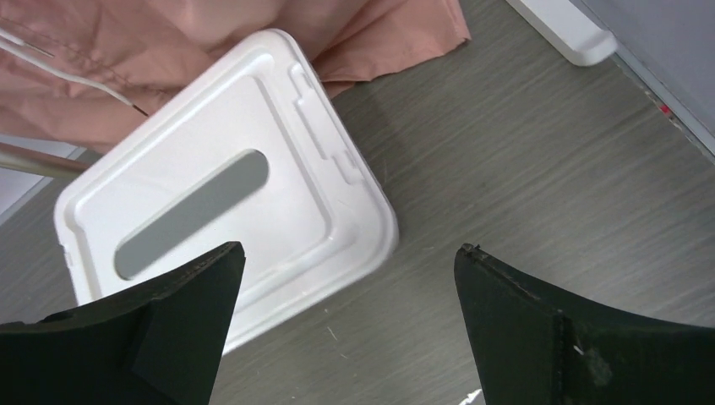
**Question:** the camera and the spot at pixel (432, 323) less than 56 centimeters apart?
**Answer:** Yes.

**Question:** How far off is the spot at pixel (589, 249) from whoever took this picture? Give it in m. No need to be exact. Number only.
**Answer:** 0.33

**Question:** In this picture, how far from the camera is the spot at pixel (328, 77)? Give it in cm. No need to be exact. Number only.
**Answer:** 42

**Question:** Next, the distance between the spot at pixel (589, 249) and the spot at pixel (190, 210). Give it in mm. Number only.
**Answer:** 347

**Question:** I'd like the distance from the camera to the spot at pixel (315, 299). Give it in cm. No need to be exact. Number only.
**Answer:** 25

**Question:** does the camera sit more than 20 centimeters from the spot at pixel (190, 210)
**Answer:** Yes.

